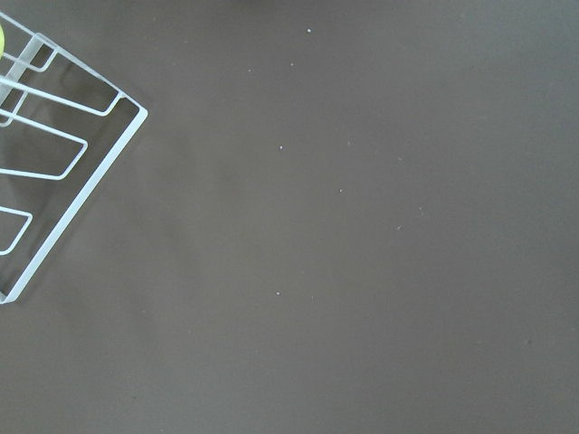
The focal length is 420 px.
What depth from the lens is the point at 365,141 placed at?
0.371 metres

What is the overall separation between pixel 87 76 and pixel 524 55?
394mm

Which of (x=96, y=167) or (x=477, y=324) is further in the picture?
(x=96, y=167)

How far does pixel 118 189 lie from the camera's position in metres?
0.390

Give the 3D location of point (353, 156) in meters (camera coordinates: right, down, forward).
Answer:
(0.056, -0.055, 0.372)

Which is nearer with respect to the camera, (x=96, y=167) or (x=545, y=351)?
(x=545, y=351)

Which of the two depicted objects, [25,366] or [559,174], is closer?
[559,174]

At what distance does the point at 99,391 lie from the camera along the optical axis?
386 mm

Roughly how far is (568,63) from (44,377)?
546mm

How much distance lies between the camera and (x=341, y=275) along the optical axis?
369mm

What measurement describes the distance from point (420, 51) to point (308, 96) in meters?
0.105

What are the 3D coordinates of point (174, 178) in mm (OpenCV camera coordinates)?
(-106, -38, 386)

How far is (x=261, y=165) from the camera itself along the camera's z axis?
1.243ft

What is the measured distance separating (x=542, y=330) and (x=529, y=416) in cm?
7.3

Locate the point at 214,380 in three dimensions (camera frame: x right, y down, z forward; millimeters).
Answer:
(-67, 144, 377)

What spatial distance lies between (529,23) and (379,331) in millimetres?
296

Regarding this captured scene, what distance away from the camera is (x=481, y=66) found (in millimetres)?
364

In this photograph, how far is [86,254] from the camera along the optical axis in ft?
1.284

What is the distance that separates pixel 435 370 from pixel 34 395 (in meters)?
0.366

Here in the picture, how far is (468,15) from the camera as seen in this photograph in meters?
0.366

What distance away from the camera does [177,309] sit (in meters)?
0.382
